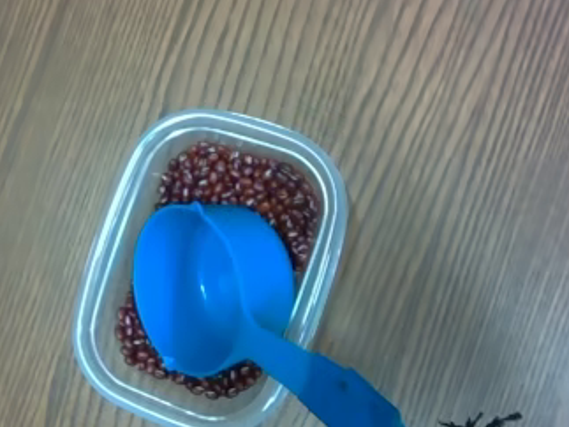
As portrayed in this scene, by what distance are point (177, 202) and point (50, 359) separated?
0.458 ft

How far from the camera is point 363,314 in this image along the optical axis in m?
0.351

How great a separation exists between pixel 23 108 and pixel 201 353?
0.214 metres

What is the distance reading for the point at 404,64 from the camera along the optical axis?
1.203 ft

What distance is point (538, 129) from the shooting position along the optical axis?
36.1 cm

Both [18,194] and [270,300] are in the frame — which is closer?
[270,300]

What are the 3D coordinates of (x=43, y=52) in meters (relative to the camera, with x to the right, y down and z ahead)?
(-0.164, -0.111, 0.373)

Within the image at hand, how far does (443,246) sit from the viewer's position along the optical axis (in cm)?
35.5

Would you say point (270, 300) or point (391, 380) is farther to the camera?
point (391, 380)

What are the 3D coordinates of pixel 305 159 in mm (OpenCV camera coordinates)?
(9, -27, 295)

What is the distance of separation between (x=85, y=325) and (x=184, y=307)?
2.13 inches

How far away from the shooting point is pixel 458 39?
1.206ft

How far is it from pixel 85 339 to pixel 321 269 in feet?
0.414

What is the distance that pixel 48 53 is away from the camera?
1.223ft

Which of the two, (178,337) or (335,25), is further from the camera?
(335,25)

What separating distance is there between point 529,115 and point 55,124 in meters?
0.290

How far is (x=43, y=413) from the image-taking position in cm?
34.6

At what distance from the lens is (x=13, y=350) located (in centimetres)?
35.2

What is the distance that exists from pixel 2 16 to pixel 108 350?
0.815 feet

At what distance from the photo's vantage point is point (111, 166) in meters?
0.364

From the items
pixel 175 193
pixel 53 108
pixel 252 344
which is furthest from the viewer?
pixel 53 108

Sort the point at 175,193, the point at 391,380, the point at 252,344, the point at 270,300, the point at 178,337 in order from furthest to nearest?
the point at 391,380, the point at 175,193, the point at 178,337, the point at 270,300, the point at 252,344

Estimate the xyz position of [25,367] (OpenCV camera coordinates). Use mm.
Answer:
(-171, 102, 350)
